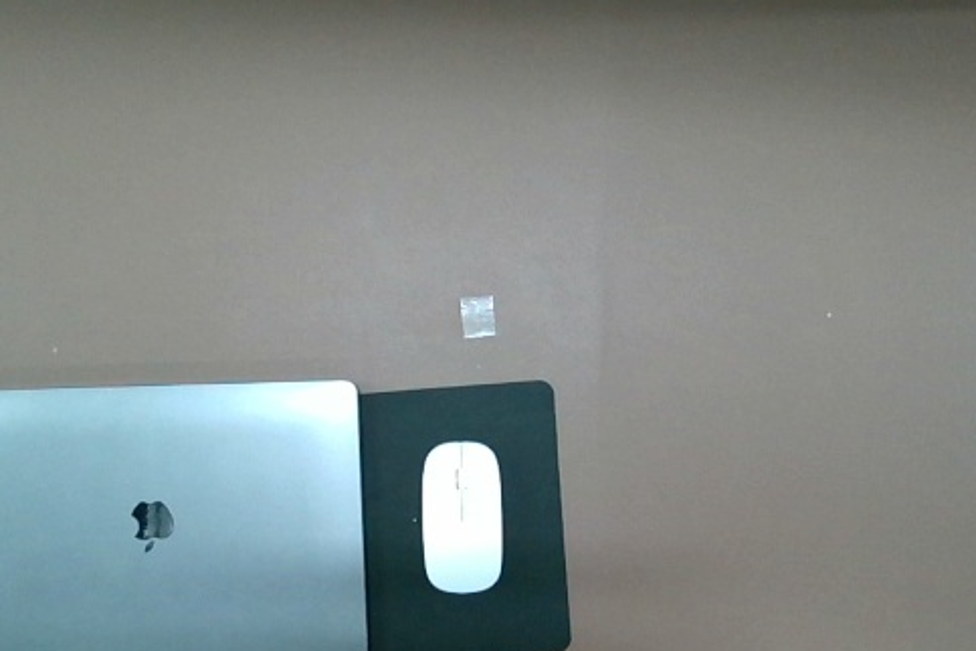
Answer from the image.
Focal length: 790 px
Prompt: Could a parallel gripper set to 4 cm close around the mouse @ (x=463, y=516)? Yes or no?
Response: No.

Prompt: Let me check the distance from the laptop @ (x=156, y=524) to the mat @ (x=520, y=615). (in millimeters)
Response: The distance is about 277 mm.

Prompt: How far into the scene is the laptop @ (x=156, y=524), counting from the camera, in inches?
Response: Roughly 22.5 in.

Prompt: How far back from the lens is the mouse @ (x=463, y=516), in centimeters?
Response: It's roughly 58.6 cm from the lens.

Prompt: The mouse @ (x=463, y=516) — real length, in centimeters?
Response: 11.4 cm, roughly.

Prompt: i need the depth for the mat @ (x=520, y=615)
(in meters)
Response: Around 0.592 m.

